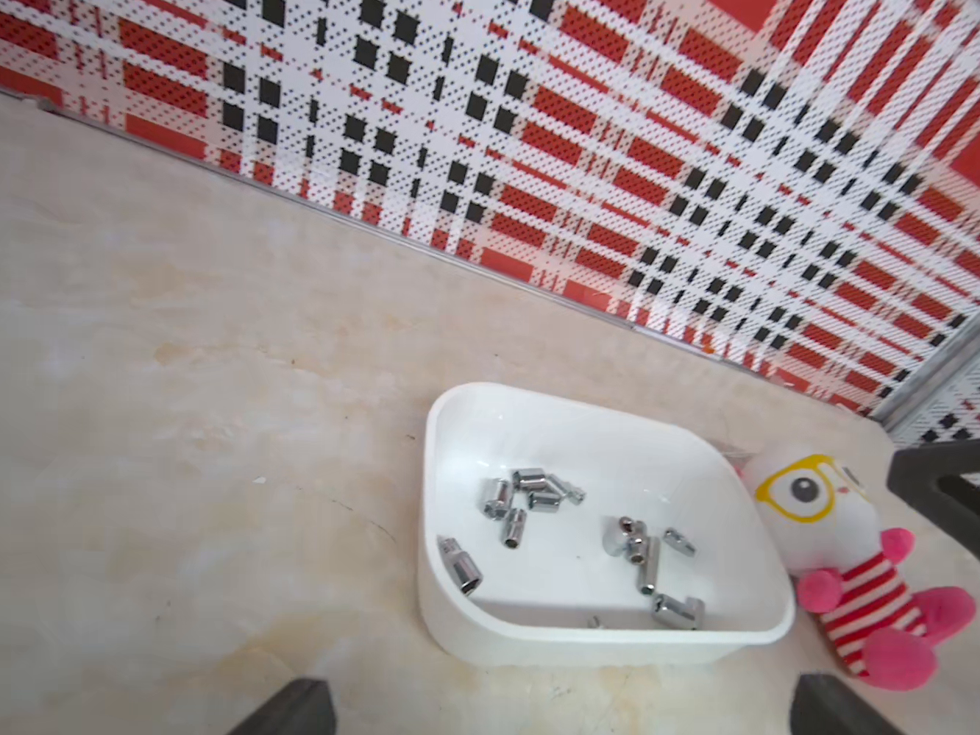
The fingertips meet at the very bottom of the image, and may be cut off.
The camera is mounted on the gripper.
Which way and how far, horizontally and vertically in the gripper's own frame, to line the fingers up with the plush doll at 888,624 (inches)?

9.6 in right and 8.0 in down

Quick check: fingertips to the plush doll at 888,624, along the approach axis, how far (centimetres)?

20.2 cm

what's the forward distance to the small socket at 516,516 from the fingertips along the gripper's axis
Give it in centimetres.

21.7 cm

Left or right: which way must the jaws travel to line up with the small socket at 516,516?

Left

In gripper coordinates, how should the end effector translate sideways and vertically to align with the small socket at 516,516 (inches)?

1.1 in left and 4.8 in down

